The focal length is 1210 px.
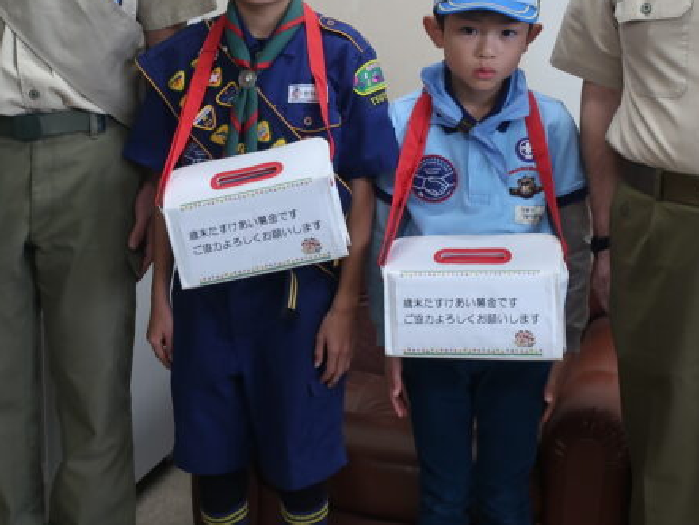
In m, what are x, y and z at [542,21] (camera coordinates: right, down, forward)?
(0.46, -0.58, 2.94)

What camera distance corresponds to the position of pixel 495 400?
2063mm

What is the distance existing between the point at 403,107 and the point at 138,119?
449 millimetres

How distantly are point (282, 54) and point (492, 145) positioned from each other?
0.37 m

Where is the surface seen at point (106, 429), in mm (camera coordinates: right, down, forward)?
(-436, 297, 2186)

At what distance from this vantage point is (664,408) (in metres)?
1.96

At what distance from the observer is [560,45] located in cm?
203

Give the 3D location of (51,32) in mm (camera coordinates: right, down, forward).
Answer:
(-500, -385, 1976)

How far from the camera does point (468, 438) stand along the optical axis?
2106mm

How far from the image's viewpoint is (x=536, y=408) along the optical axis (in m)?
2.07

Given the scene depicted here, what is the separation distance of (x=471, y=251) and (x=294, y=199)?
289mm

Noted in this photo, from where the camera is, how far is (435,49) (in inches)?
119

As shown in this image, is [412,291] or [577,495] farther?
[577,495]

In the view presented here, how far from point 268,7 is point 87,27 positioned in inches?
12.6

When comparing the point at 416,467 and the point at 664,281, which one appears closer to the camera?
the point at 664,281

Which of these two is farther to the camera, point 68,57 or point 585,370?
point 585,370

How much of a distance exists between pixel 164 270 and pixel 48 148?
0.95 ft

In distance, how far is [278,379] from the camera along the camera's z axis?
203 centimetres

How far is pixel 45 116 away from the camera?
2.01 meters

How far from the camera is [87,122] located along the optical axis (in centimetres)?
204

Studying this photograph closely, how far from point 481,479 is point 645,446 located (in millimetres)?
283
